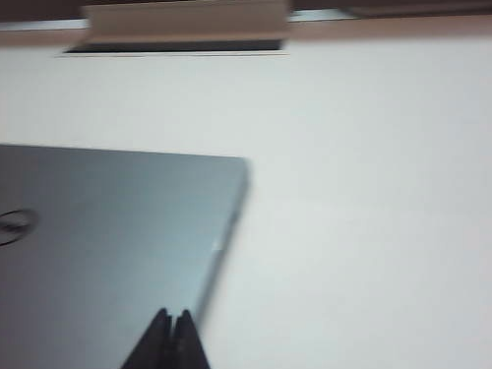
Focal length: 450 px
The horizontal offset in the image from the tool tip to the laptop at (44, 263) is 107 millimeters to the left.
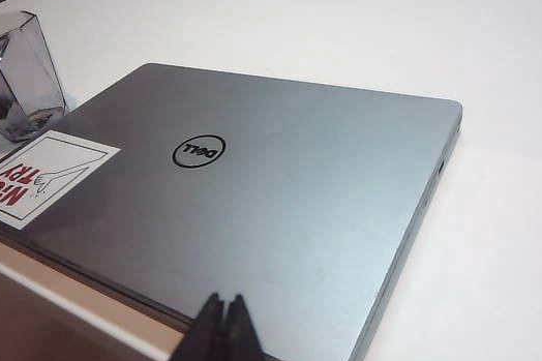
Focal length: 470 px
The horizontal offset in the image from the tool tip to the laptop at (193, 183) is 47 millimeters to the left.
